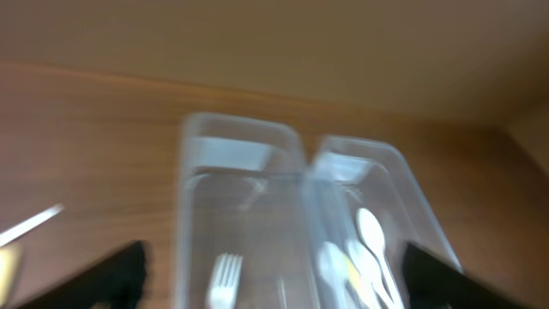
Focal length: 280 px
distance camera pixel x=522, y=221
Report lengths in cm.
about 58.4 centimetres
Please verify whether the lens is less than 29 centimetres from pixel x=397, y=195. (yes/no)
no
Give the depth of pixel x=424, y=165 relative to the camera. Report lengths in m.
about 0.580 metres
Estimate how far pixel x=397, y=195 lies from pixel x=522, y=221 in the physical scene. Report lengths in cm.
about 41.1 centimetres
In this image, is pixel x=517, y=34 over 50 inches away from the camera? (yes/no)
no
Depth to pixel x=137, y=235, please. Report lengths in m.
about 0.301 metres
